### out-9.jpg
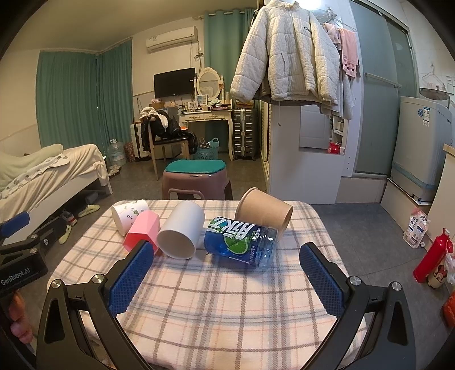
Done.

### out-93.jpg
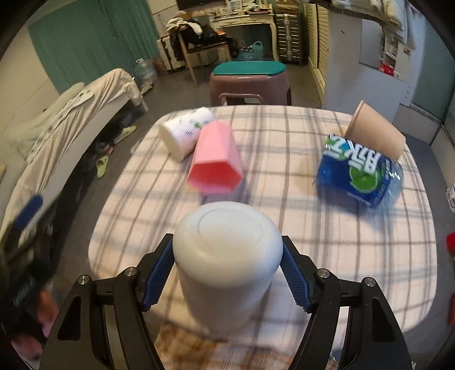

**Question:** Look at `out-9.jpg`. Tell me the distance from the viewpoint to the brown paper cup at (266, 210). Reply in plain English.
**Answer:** About 30.5 centimetres.

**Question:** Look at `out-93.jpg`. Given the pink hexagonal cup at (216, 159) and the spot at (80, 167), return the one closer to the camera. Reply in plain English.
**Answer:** The pink hexagonal cup at (216, 159), I think.

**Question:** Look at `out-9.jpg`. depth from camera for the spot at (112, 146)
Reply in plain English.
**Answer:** I'd say 240.4 centimetres.

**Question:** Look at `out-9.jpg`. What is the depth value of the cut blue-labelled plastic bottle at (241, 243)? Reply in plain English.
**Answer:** Looks like 25.2 centimetres.

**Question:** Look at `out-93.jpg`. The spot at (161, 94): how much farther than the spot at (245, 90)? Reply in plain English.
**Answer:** Just about 117.9 centimetres.

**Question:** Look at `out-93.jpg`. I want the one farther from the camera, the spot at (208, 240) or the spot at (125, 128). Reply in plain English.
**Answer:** I'd go with the spot at (125, 128).

